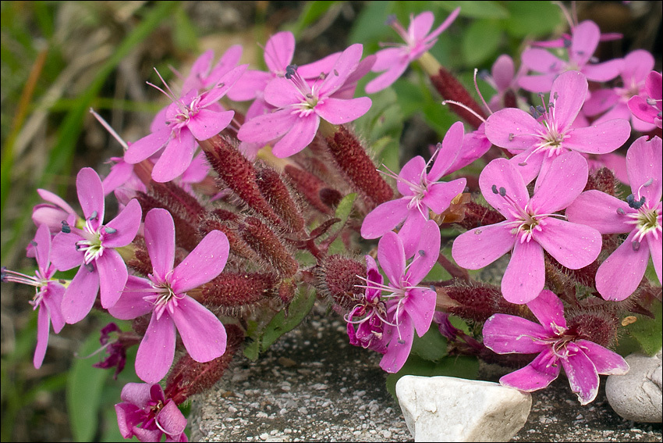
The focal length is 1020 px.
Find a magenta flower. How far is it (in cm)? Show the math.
Position in the image: (174, 298)
Opposite edges: (161, 378), (169, 212)
Size in pixels = sqrt((169 - 161)^2 + (378 - 212)^2) = 166 px
Physical size ≈ 1.7 cm
Distance = focal length * physical size / size in pixels = 1020 * 1.7 / 166 = 10.4 cm
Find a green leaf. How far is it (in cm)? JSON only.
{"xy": [288, 319], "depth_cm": 11.6}
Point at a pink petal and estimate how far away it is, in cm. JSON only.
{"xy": [160, 241], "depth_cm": 10.6}
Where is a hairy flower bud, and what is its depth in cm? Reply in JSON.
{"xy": [358, 166], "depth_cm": 12.0}
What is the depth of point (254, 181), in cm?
11.7
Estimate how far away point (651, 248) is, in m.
0.096
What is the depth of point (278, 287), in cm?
11.5
